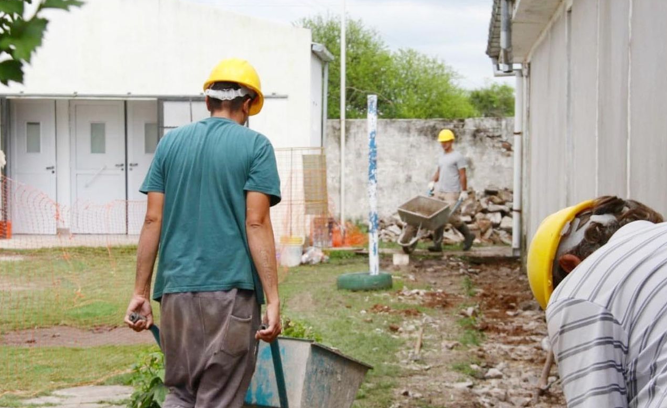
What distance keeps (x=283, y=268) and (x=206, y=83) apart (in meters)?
9.91

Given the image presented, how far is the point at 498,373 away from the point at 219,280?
421cm

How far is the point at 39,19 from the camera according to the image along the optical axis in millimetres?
1661

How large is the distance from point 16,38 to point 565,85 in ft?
28.1

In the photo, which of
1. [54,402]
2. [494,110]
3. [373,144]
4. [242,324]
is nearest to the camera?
[242,324]

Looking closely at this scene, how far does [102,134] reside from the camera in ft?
66.2

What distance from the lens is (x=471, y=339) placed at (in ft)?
29.9

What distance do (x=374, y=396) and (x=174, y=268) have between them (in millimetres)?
3206

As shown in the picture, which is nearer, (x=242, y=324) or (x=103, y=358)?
(x=242, y=324)

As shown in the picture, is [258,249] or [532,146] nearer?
[258,249]

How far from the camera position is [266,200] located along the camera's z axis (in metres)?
4.10

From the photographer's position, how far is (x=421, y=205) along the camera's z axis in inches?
646

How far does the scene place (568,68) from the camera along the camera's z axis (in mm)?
9422

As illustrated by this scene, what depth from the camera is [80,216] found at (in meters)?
20.1

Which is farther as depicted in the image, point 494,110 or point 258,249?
point 494,110

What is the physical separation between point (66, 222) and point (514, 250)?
31.2 feet

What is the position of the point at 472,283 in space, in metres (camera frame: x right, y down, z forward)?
(1.94, 1.11, 13.24)

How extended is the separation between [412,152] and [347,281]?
8914mm

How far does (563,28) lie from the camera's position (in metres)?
9.88

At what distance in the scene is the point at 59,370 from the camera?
25.5ft

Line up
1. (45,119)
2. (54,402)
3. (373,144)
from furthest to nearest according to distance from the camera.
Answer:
(45,119) → (373,144) → (54,402)

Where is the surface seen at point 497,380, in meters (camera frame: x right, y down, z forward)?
(1.32, 1.41, 7.57)

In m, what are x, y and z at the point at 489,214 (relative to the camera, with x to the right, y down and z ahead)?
(3.30, 0.21, 19.99)
